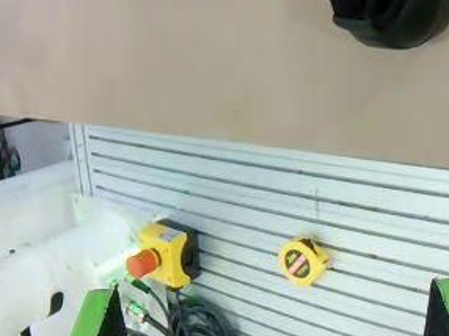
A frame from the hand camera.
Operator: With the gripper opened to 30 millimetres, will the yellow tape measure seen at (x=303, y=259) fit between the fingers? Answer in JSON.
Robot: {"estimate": false}
